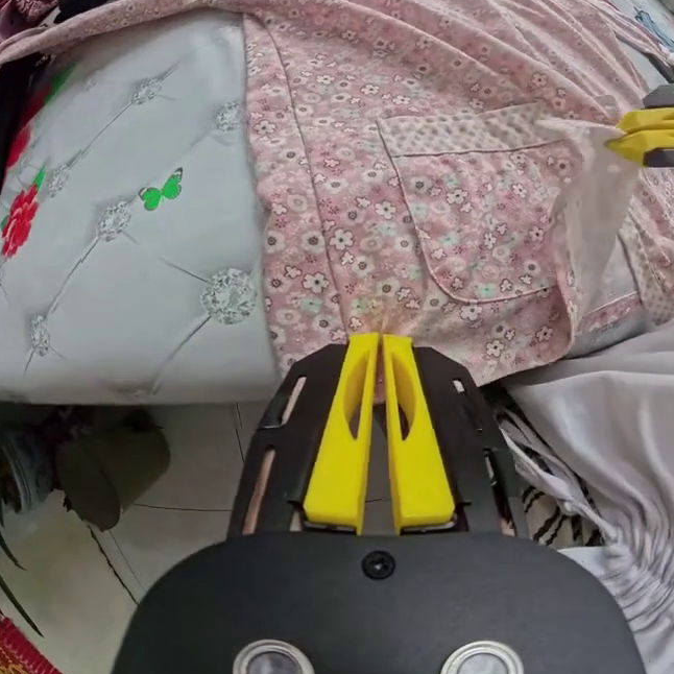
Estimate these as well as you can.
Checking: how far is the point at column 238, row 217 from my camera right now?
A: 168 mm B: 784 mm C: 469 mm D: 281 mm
A
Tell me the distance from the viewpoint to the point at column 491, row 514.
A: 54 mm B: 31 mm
A
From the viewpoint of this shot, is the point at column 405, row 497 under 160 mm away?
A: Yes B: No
A
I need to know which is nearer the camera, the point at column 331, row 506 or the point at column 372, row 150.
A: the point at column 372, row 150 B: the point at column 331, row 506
B
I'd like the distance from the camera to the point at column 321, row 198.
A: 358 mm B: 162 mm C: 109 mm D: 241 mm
B
